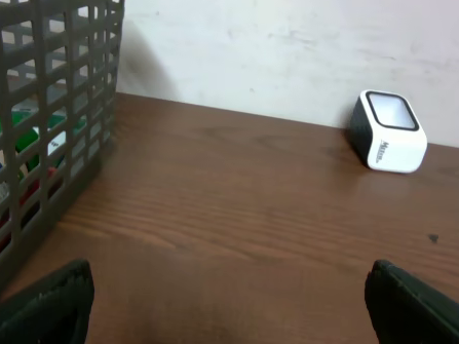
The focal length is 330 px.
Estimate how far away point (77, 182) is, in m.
0.355
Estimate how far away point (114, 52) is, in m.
0.371
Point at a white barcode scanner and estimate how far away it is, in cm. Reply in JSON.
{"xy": [385, 134], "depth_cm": 47.7}
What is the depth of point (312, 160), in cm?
49.6
